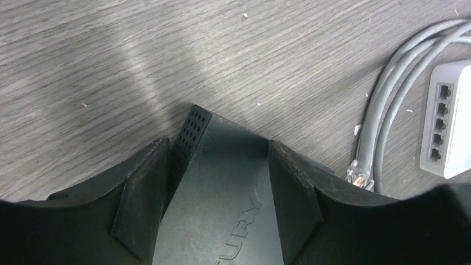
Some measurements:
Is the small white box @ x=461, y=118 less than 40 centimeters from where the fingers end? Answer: Yep.
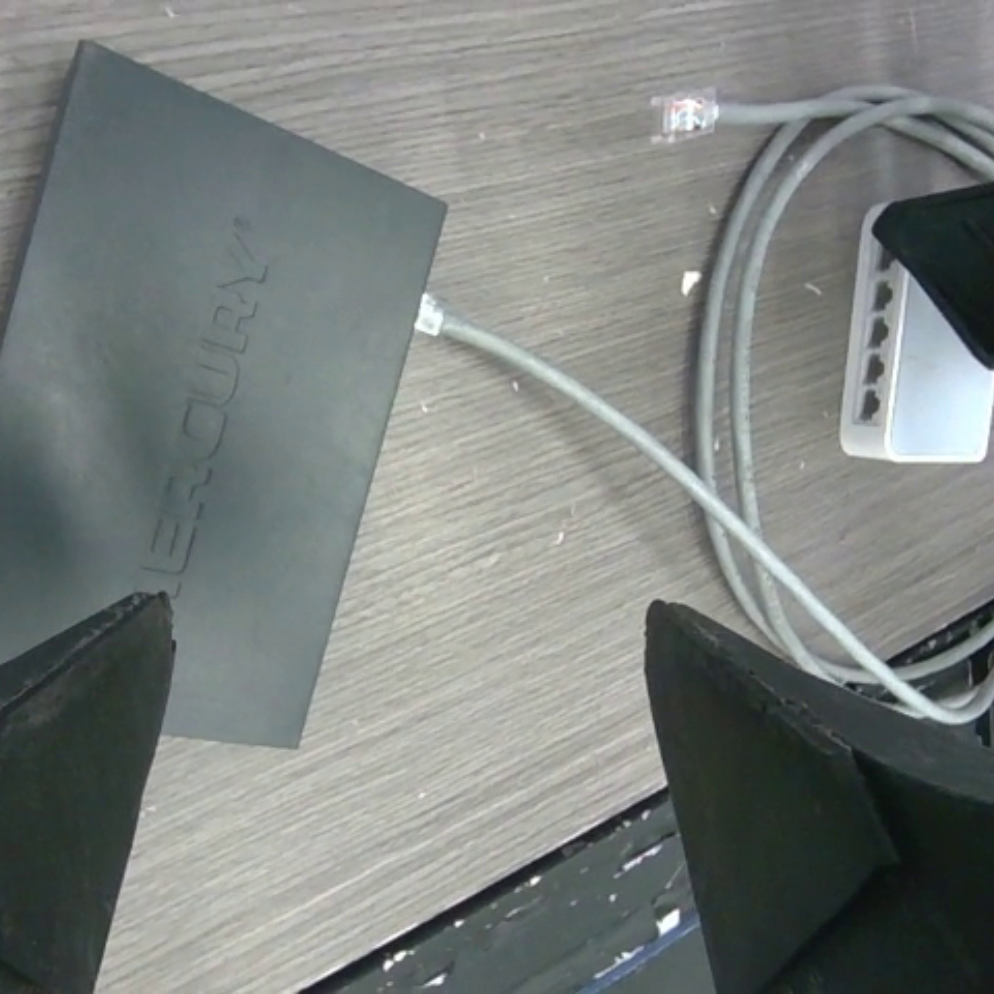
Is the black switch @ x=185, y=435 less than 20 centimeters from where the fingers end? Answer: Yep.
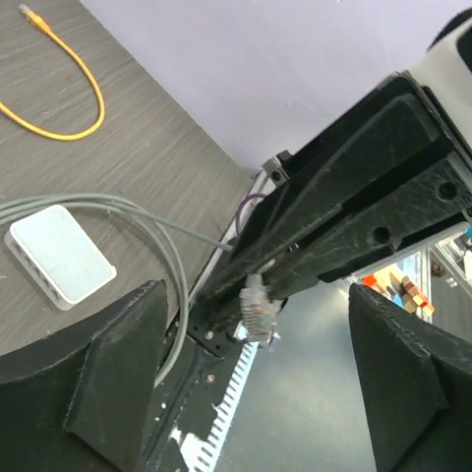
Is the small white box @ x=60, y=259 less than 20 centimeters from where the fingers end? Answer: Nope.
